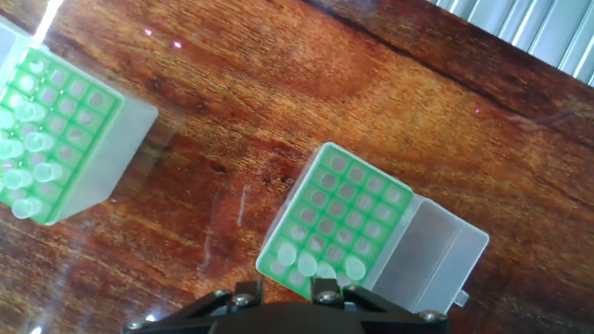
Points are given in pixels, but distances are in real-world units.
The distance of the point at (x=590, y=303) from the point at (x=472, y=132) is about 24cm.
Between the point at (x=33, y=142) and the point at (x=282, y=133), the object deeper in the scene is the point at (x=282, y=133).
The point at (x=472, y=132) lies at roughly 51cm from the camera.
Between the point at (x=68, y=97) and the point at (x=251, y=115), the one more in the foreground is the point at (x=68, y=97).
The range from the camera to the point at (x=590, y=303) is 52cm.
